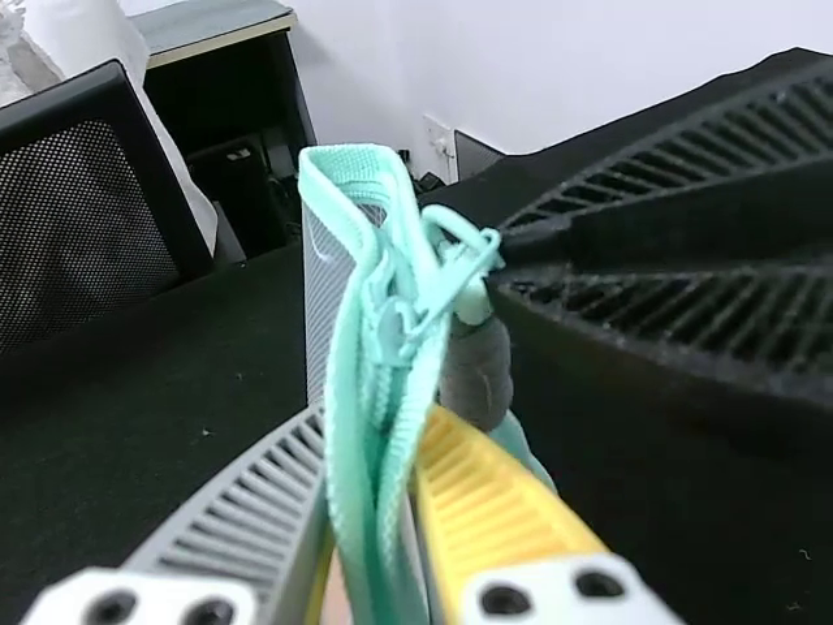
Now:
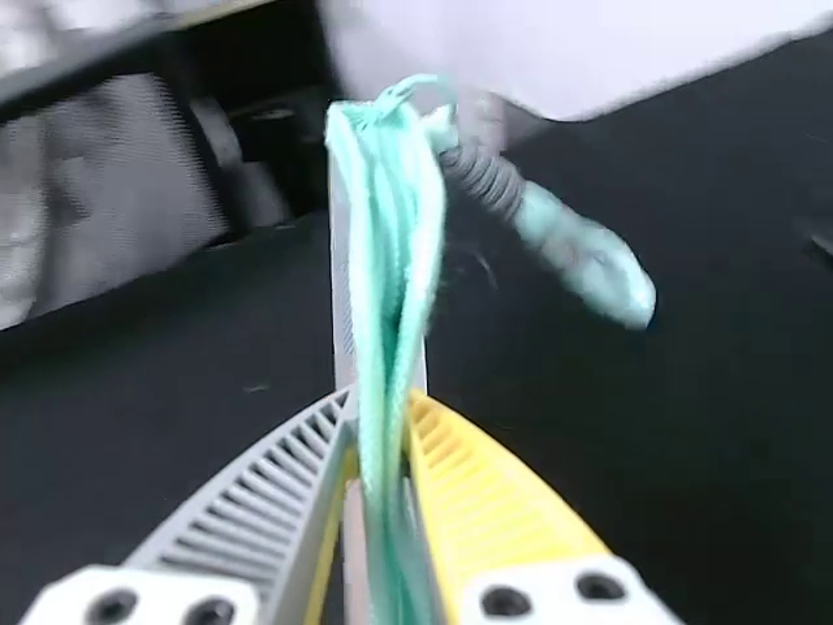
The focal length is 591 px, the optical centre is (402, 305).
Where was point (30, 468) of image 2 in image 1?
out of view
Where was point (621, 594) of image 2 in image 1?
on the gripper
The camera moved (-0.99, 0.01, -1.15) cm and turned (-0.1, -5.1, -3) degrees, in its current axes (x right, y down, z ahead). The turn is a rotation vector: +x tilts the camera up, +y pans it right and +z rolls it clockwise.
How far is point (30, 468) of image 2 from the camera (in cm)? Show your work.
In image 1: out of view, so can't triangulate
Depth by eye ≈ 40.0 cm
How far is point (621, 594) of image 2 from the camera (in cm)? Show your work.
In image 1: it moves with the camera, so can't triangulate
Depth by eye ≈ 7.4 cm
